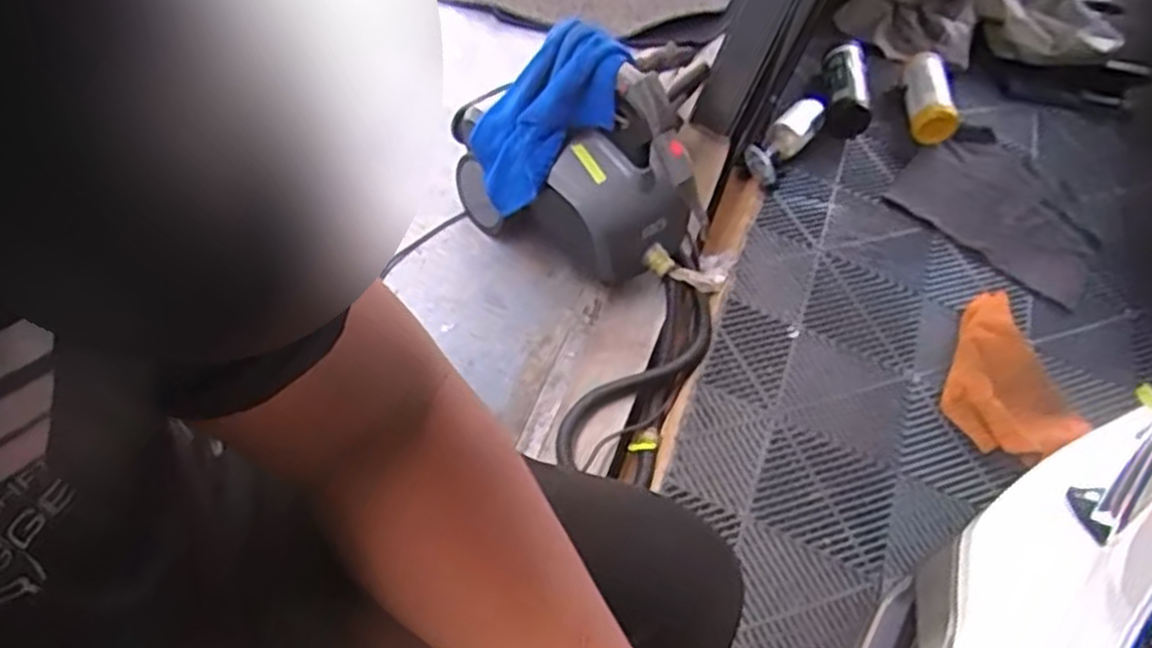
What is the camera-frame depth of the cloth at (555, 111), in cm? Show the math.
Opposite edges: (615, 38), (487, 196)
True size across the view ≈ 30.4 cm
Size in the image = √((615 - 487)² + (196 - 38)²) = 203 px
Focal length ≈ 800 px
Distance from the camera = focal length × true size / size in the image = 800 × 30.4 / 203 = 119.8 cm
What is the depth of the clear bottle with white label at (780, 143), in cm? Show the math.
Opposite edges: (818, 97), (752, 178)
True size across the view ≈ 19.2 cm
Size in the image = √((818 - 752)² + (178 - 97)²) = 104 px
Distance from the camera = focal length × true size / size in the image = 800 × 19.2 / 104 = 147.7 cm
